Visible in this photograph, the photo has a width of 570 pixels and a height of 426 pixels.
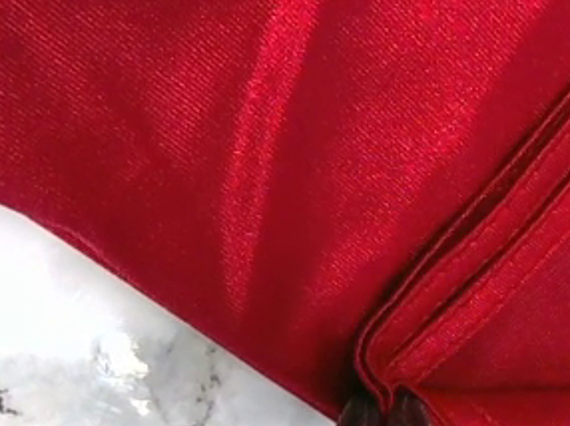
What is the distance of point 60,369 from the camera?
5.51 inches

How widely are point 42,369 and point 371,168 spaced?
6.6cm

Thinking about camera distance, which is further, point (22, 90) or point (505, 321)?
point (505, 321)

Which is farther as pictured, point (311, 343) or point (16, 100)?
point (311, 343)

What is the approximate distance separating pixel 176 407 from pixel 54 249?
3.6cm

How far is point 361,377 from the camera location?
0.464ft

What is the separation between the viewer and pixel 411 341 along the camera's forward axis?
0.457 feet

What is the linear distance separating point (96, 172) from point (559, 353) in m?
0.088

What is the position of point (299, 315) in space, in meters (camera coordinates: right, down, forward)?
(0.003, 0.018, 0.138)

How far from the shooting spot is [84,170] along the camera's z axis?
0.404 ft

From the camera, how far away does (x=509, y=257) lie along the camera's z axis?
0.445 ft

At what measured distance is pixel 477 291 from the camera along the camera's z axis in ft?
0.449

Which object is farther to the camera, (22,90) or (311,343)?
(311,343)

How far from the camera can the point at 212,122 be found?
12.5cm

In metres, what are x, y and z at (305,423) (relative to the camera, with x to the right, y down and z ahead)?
(0.004, 0.041, 0.149)

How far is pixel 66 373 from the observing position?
140 millimetres

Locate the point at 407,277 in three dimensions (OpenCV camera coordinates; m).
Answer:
(0.022, 0.011, 0.137)

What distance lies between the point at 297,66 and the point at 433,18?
2.2 cm

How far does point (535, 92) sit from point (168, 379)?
81 mm

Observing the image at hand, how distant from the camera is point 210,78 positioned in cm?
12.2
